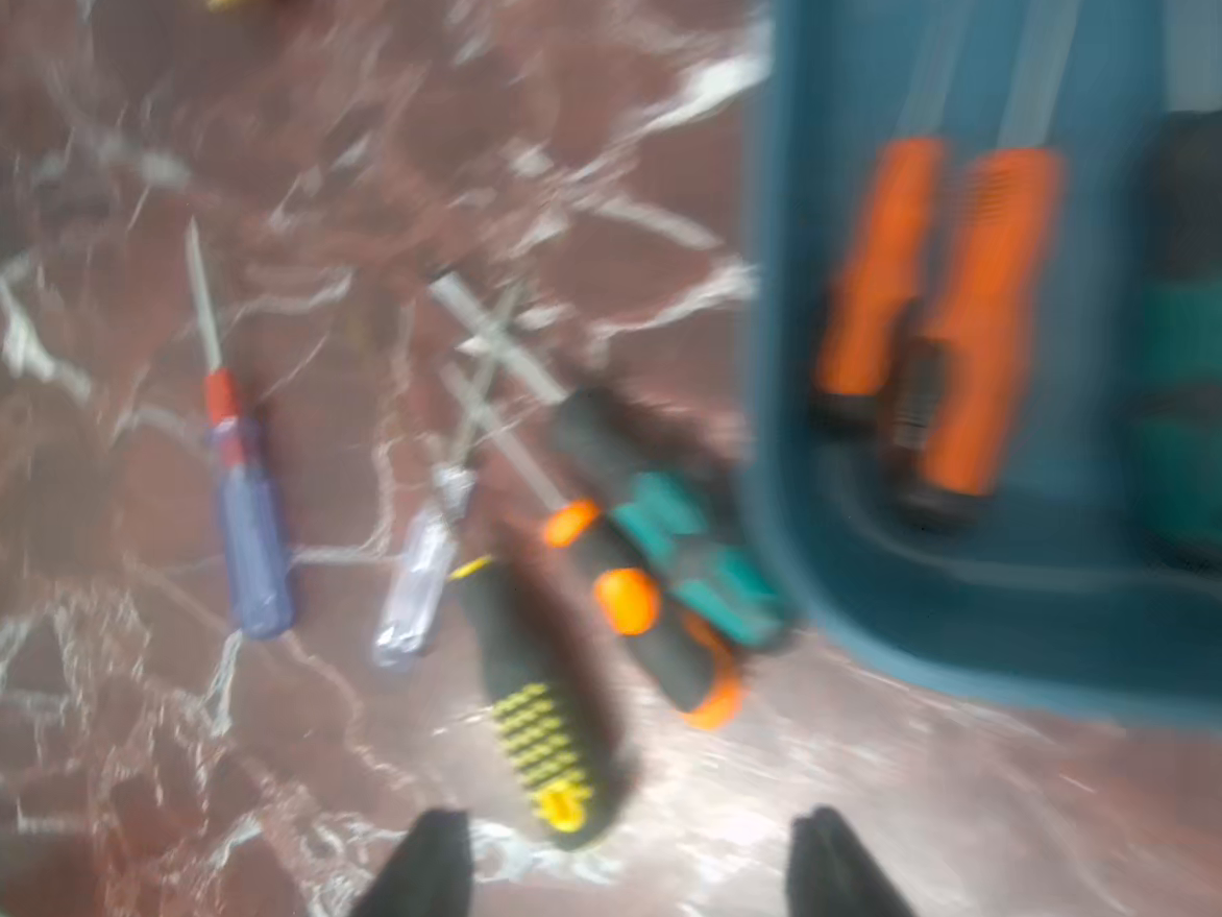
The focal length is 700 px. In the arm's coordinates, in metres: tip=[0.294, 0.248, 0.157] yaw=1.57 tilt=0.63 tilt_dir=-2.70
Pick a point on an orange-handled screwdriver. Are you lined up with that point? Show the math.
Orange-handled screwdriver: at (680, 653)
Going straight down, the gripper lands at: (757, 653)
Offset right in the picture ≈ -0.021 m
Offset up in the picture ≈ 0.003 m
Picture right, in the arm's axes = (cos(yaw), sin(yaw)) = (cos(1.57), sin(1.57)) = (0.001, 1.000)
Picture up, in the arm's axes = (-sin(yaw), cos(yaw)) = (-1.000, 0.001)
Move = offset right * picture right + offset up * picture up = -0.021 * (0.001, 1.000) + 0.003 * (-1.000, 0.001) = (-0.003, -0.021) m
Target = tip + move = (0.294, 0.248) + (-0.003, -0.021) = (0.291, 0.227) m
Length of the move = sqrt((-0.003)^2 + (-0.021)^2) = 0.021 m
Lined up (within 0.02 m)? 0.021 >= 0.02, so no
